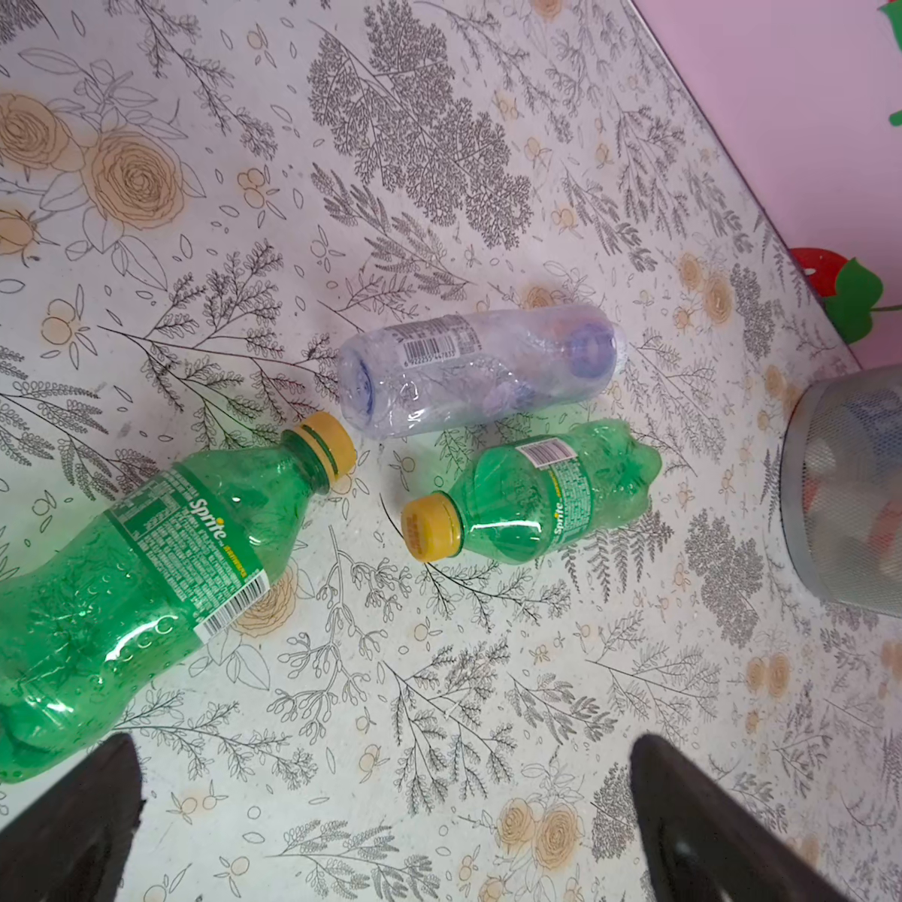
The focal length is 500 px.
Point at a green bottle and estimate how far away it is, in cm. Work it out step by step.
Position in the image: (42, 662)
Edge pixels: (97, 515), (194, 650)
Apparent size = √((194 - 97)² + (650 - 515)²) = 166 px
Actual size ≈ 5.7 cm
Depth = focal length × actual size / apparent size = 500 × 5.7 / 166 = 17.2 cm
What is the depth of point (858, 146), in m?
0.425
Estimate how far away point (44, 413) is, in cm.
20.7
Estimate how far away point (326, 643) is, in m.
0.263
